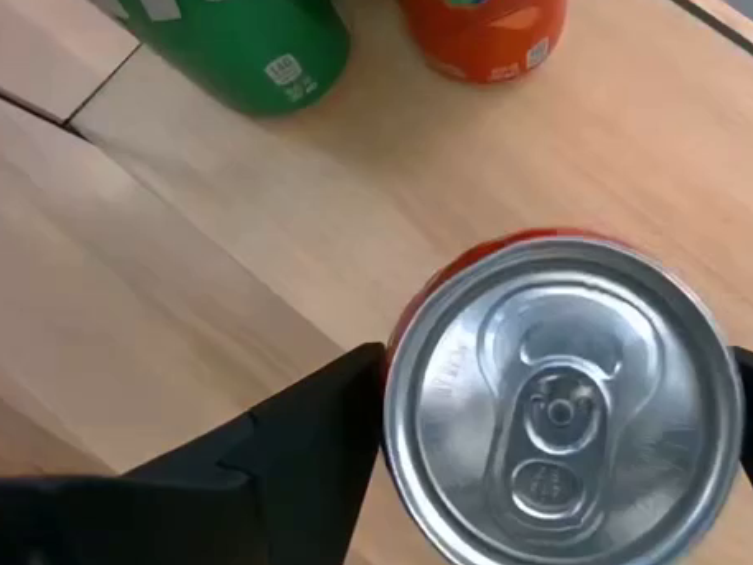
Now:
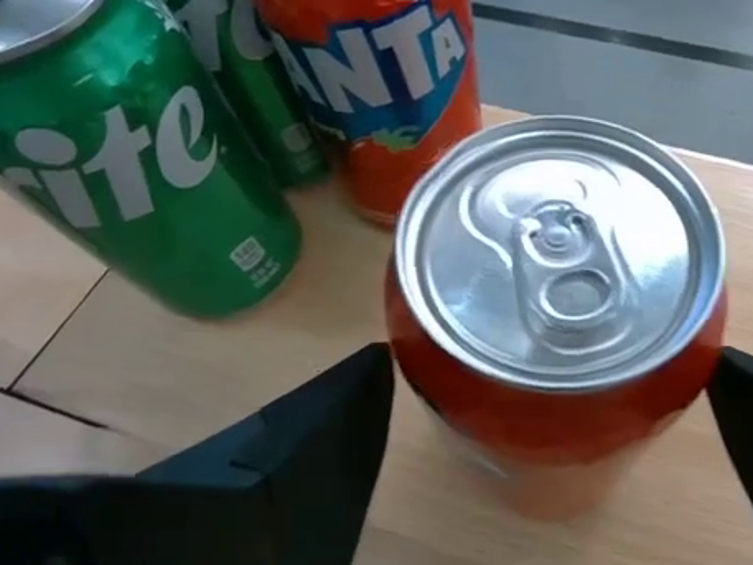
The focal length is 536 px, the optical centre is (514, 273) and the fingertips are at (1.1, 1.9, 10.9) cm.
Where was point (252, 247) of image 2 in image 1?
[289, 64]
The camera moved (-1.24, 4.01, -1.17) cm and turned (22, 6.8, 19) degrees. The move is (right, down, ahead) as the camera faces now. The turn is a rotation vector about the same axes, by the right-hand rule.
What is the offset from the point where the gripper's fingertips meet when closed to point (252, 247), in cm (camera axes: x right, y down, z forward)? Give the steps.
Match in image 1: (289, 64)
Lens distortion: small
Without the rotation = (289, 64) rotated by (-22, -6.8, -19) degrees = (199, 365)
Shift in y = 365 - 247 = 118 px
Pixels from centre = 365 - 273 = 92 px
Depth = (focal length · move down - pixels from centre · move ahead) / shift = (536 · 4.01 - 92 · (-1.17)) / 118 = (2149.36 - (-107.64)) / 118 = 2257 / 118 = 19.1 cm
Right of the camera = (x - centre x) · depth / focal length = (252 - 514) · 19.1 / 536 = -9.3 cm
Down from the camera = (y - centre y) · depth / focal length = (247 - 273) · 19.1 / 536 = -0.9 cm
From the fingertips = (right, down, depth) - fingertips = (-9.3, -0.9, 19.1) - (1.1, 1.9, 10.9) = (-10.4, -2.8, 8.2) cm
Between the fingers? no
